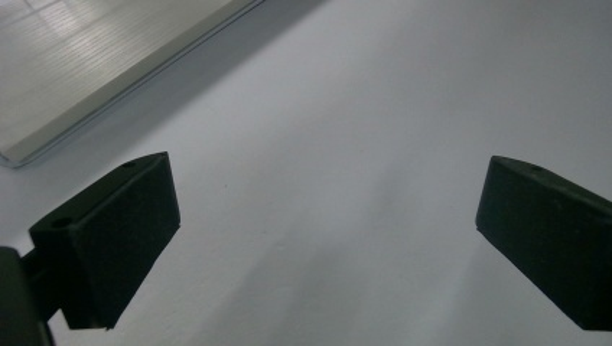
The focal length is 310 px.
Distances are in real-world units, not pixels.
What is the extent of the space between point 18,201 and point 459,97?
0.829 feet

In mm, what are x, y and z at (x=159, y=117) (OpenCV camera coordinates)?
(-90, -34, 191)

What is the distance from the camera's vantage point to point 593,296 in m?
0.062

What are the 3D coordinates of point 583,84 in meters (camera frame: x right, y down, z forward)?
(0.166, -0.053, 0.186)

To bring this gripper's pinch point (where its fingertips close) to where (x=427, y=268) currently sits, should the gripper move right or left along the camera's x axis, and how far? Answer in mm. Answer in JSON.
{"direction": "right", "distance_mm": 43}

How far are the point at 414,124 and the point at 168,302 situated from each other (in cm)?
15.3

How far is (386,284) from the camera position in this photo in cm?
13.3

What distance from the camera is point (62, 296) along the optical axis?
0.198 feet

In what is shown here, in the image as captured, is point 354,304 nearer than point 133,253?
No

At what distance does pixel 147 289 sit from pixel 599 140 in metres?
0.237

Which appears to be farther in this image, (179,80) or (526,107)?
(179,80)

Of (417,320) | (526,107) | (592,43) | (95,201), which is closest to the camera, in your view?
(95,201)

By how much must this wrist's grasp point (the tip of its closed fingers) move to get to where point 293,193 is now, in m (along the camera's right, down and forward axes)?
(-0.016, 0.008, 0.047)

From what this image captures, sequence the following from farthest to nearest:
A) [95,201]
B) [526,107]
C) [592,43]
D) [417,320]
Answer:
[592,43], [526,107], [417,320], [95,201]

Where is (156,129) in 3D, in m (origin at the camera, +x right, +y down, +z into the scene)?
(-0.089, -0.026, 0.186)

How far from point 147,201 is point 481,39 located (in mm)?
230

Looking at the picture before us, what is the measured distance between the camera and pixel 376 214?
150 mm

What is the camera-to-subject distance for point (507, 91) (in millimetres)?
187

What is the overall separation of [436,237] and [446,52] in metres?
0.132

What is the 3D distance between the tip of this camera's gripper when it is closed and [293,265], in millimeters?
50

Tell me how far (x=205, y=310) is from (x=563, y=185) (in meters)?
0.129

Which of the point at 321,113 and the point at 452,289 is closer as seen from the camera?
the point at 452,289

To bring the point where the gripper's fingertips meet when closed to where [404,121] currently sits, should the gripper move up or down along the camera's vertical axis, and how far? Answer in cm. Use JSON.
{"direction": "up", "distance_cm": 3.1}

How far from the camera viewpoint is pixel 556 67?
0.195 meters

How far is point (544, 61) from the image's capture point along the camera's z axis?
7.82 inches

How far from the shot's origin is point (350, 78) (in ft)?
0.656

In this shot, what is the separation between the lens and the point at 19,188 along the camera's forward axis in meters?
0.169
